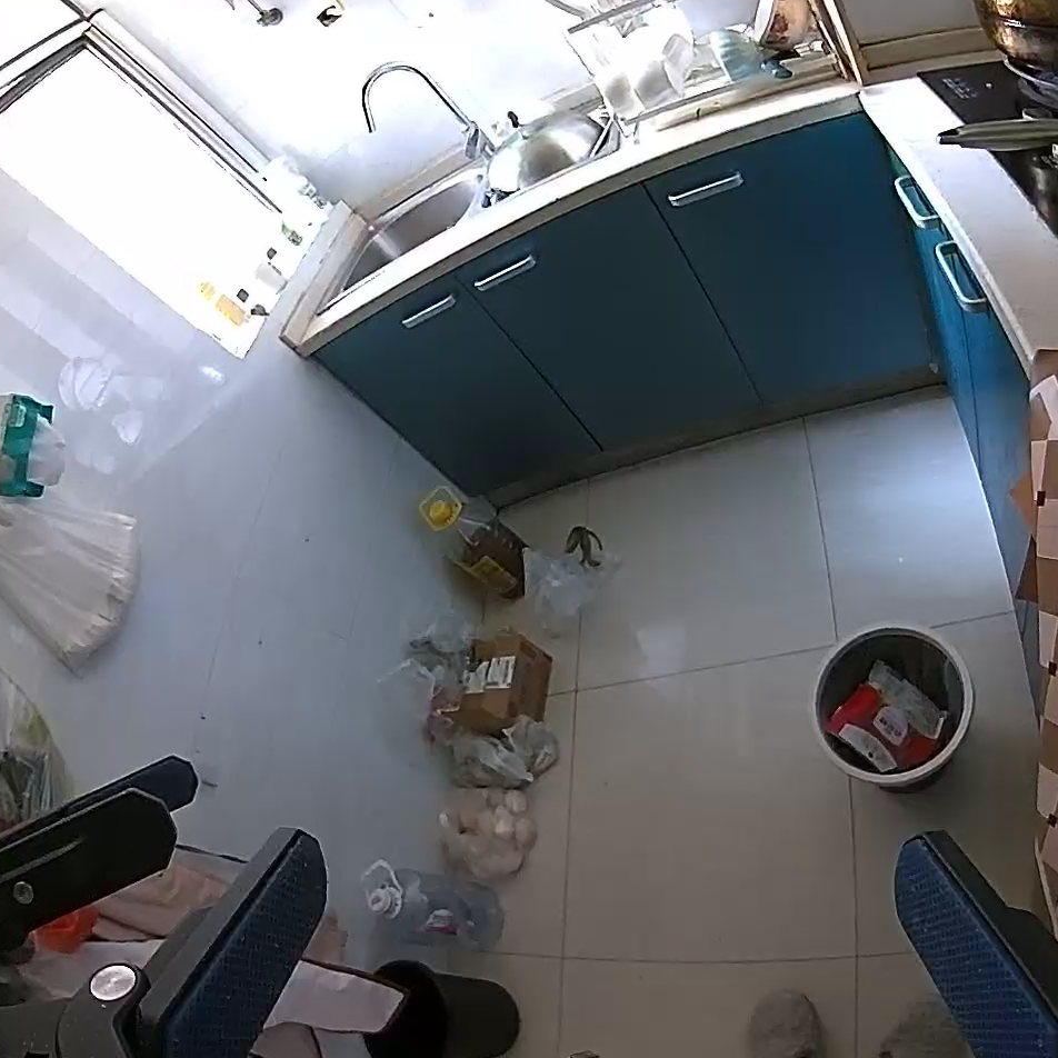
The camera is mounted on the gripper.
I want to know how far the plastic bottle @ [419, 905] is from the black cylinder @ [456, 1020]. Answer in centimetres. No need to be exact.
~23 cm
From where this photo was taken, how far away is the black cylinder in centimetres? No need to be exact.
Roughly 105 cm from the viewpoint.
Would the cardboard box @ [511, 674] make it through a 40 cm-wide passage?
yes
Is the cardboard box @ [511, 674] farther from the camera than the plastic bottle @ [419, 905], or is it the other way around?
The cardboard box, by depth.
